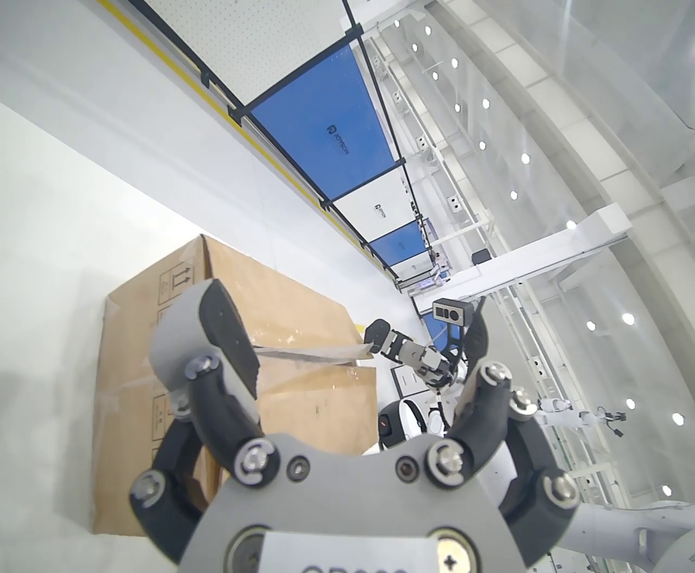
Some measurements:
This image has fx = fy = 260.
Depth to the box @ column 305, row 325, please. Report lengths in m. I'd say 0.344 meters.
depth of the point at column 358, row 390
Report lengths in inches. Close to 15.7 inches.
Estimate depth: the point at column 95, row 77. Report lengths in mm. 1085 millimeters, roughly.
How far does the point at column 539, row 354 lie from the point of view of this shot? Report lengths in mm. 5348 millimeters or so.
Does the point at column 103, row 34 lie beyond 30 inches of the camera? Yes
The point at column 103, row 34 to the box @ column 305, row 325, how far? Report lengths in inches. roughly 80.9 inches
